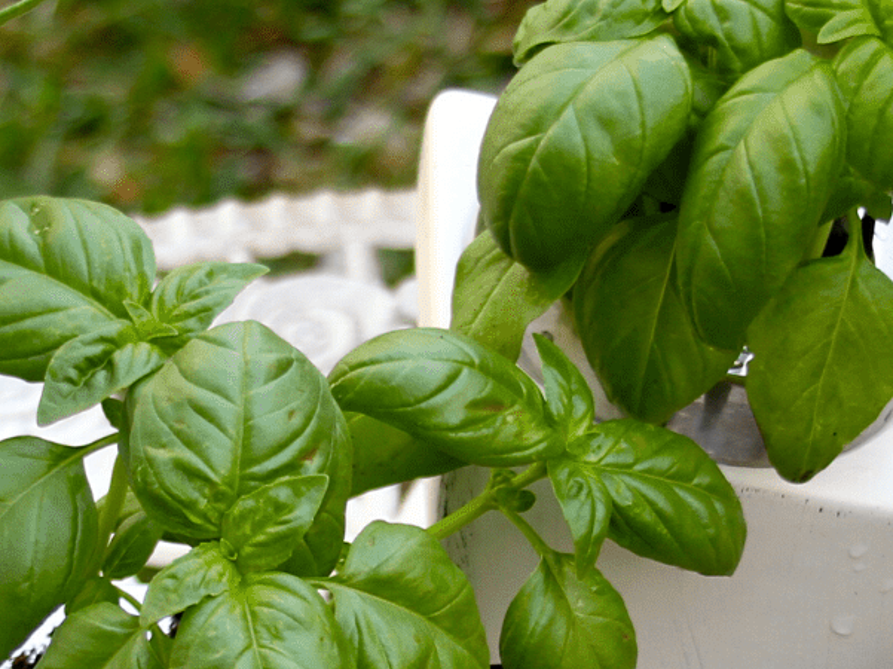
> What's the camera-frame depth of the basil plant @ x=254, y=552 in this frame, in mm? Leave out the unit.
772
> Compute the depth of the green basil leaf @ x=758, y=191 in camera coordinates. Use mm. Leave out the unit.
798
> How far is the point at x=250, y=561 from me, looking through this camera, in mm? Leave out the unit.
773
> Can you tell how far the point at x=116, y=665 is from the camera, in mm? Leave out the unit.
783
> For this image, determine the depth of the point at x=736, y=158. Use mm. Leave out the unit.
801
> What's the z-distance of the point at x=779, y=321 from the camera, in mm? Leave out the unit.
833
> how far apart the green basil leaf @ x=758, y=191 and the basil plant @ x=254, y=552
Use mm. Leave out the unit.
144
